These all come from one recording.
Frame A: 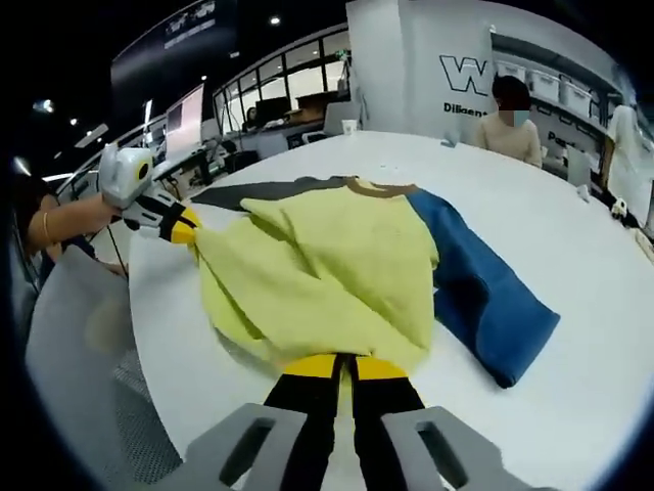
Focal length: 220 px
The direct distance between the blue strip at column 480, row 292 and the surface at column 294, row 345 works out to fifteen centimetres.
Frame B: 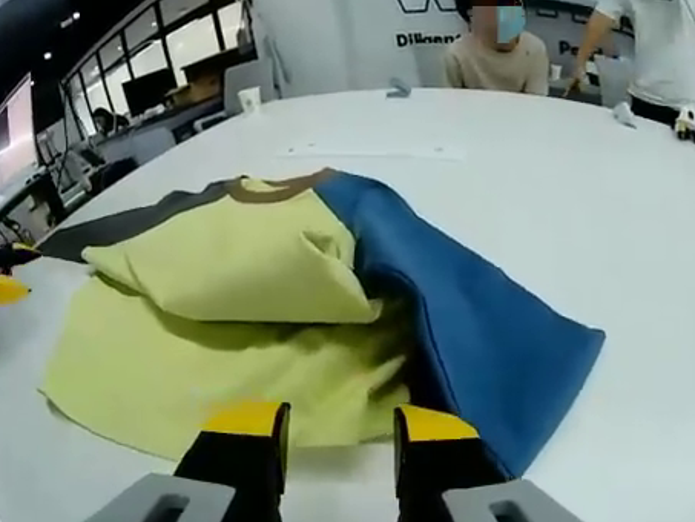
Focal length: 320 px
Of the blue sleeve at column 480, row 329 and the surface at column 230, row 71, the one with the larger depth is the surface at column 230, row 71.
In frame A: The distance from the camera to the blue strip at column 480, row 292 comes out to fifteen centimetres.
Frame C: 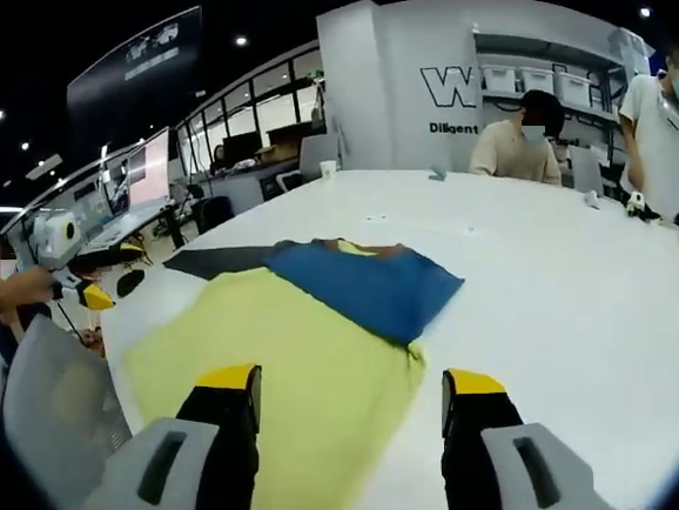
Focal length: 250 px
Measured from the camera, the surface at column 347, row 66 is two hundred fifteen centimetres away.
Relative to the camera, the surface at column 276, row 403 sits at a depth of twenty centimetres.
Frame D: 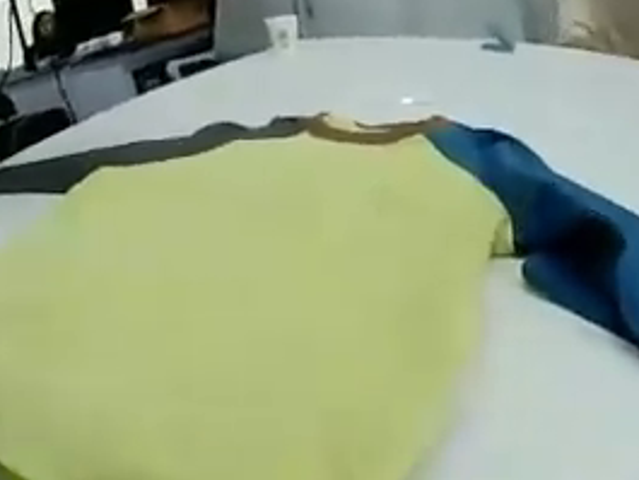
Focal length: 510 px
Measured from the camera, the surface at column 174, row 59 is two hundred thirty-five centimetres away.
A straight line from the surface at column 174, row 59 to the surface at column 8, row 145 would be one hundred three centimetres long.
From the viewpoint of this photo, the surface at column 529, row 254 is twenty-six centimetres away.
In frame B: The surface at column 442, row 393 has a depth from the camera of thirteen centimetres.
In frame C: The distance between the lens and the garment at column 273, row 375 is twenty-three centimetres.
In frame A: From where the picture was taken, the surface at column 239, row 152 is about two hundred thirty-four centimetres away.
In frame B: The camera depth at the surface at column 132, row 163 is two hundred thirteen centimetres.
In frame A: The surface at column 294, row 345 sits fourteen centimetres from the camera.
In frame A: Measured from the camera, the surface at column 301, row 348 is thirteen centimetres away.
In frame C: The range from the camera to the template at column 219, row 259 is fifty-one centimetres.
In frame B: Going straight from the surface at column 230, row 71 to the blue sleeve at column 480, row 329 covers two hundred fifty-five centimetres.
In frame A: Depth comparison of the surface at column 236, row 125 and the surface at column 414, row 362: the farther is the surface at column 236, row 125.
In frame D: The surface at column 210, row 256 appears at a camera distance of twenty-eight centimetres.
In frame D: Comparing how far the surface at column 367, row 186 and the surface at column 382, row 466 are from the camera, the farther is the surface at column 367, row 186.
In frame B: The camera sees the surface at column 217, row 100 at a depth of two hundred ten centimetres.
